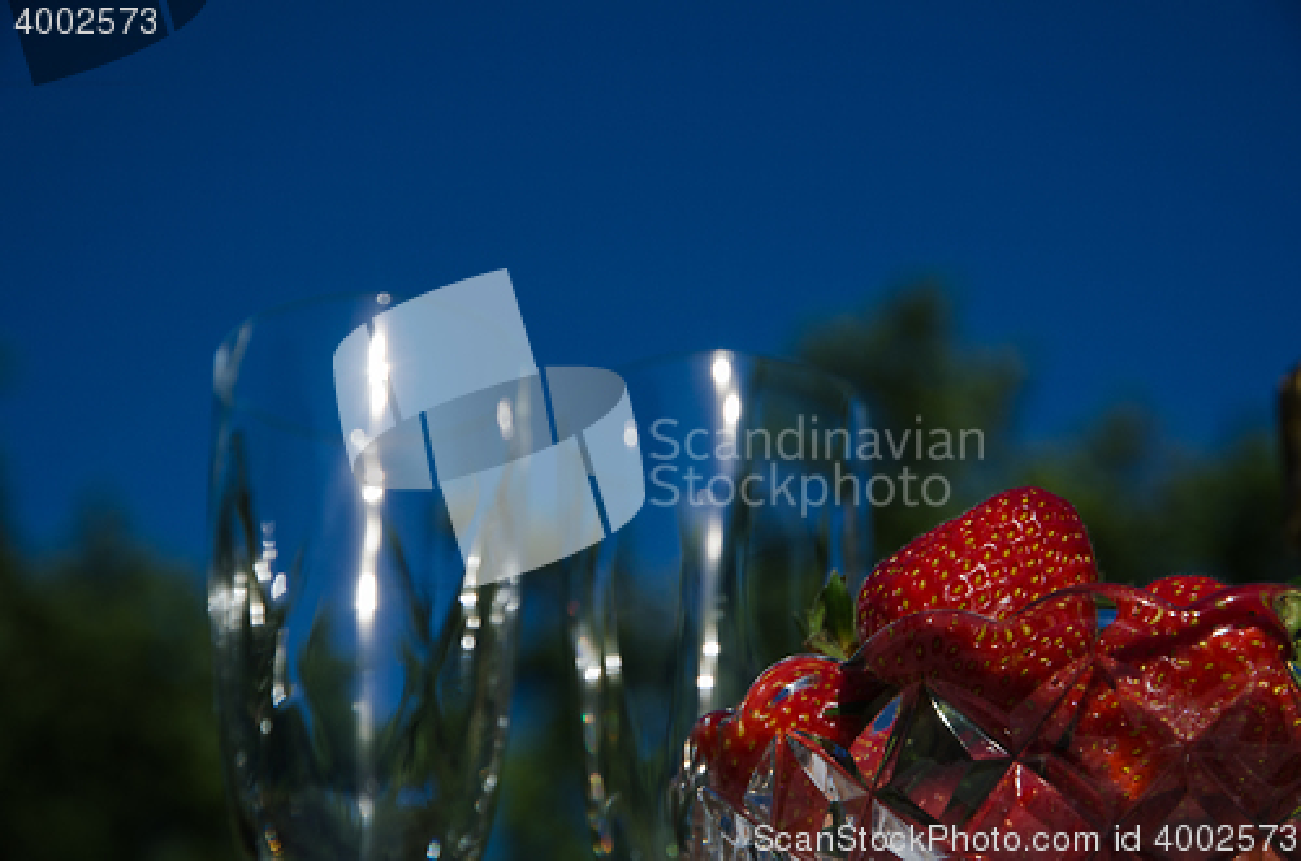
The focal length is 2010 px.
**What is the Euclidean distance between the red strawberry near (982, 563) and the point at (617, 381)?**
Going straight from the red strawberry near (982, 563) to the point at (617, 381) covers 3 inches.

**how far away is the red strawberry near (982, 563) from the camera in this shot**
The distance from the camera to the red strawberry near (982, 563) is 12 inches.

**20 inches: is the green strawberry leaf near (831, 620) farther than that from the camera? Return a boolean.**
false

